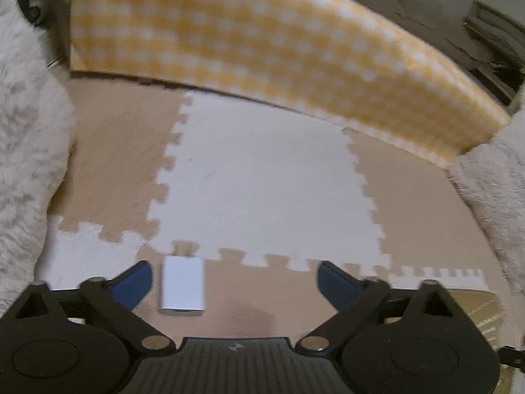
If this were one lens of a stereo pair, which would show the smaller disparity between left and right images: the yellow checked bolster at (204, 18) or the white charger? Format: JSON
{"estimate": "the yellow checked bolster"}
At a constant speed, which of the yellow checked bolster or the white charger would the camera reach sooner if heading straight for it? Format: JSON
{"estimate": "the white charger"}
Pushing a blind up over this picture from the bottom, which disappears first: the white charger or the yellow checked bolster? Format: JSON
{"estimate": "the white charger"}
